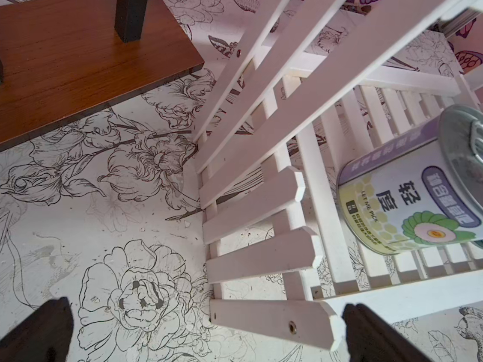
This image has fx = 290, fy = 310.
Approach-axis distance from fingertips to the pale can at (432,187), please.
7.4 centimetres
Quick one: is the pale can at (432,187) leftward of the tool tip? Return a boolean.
false
